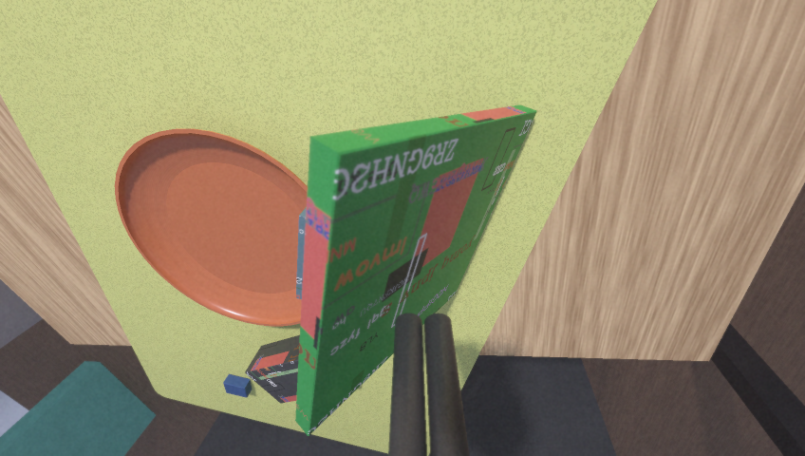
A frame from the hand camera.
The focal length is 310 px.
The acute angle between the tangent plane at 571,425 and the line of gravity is 0°.
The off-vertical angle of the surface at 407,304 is 30°.
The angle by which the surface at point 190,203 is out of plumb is 90°.
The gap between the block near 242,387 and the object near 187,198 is 0.144 meters.
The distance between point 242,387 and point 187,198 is 0.269 meters.
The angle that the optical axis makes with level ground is 56°.
